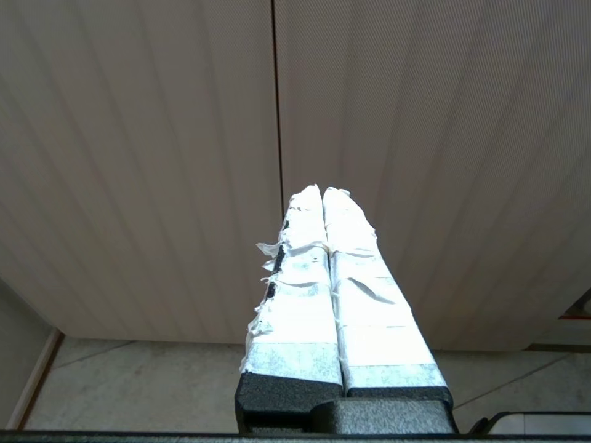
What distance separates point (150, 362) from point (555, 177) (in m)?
0.713

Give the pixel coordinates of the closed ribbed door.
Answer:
(448,153)

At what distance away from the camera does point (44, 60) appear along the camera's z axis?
319mm

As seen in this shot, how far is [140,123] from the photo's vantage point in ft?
1.183

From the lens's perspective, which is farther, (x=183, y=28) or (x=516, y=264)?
(x=516, y=264)

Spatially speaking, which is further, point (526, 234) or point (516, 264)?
point (516, 264)

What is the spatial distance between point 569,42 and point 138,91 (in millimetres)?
332

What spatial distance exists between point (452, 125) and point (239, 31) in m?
0.194

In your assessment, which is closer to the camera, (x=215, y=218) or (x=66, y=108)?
(x=66, y=108)

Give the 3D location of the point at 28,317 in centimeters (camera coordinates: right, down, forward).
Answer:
(-47.7, 17.3, 71.0)

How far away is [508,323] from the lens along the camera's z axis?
630 millimetres

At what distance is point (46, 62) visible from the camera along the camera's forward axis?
0.320 metres

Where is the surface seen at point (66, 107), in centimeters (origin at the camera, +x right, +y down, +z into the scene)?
(-20.1, -10.0, 35.2)

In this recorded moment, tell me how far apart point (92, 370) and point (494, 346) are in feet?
2.400

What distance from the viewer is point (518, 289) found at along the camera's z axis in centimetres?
55.2

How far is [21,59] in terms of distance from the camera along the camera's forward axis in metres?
0.320

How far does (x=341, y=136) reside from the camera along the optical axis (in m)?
0.365

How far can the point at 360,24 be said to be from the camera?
289 mm
